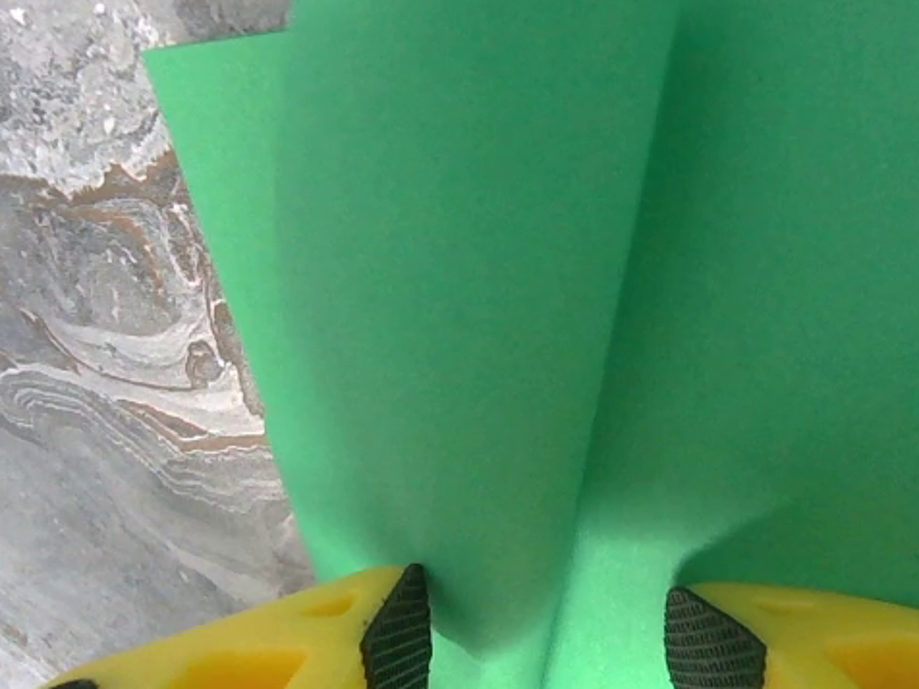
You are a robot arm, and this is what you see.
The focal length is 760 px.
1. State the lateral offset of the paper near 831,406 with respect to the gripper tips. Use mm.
Right 25 mm
